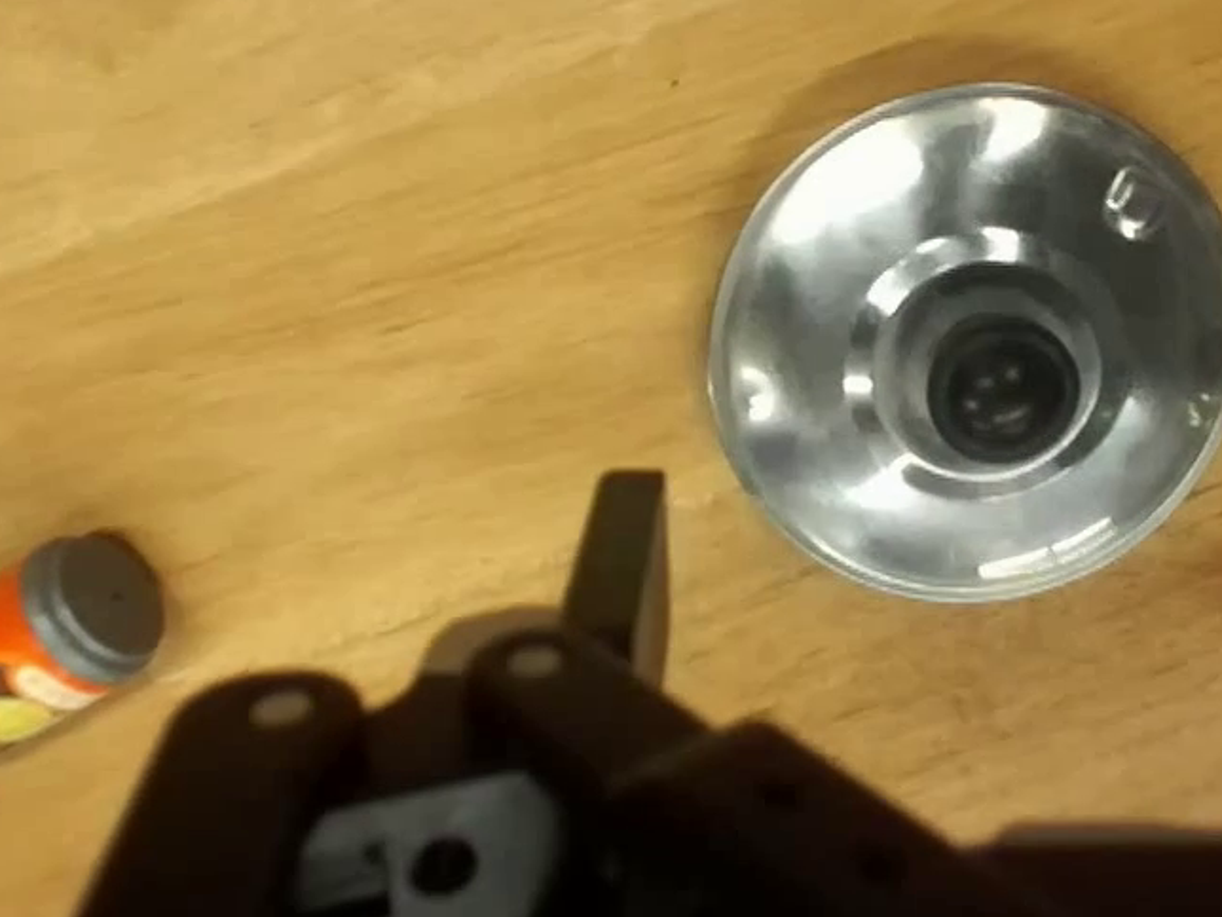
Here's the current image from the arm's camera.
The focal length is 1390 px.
To fit around the lid @ column 976, row 318, the fingers should spread 9 centimeters.
Along the camera's viewing axis, the small orange cylinder @ column 48, row 636 is 23 centimeters out.
The lid @ column 976, row 318 sits 23 centimeters from the camera.
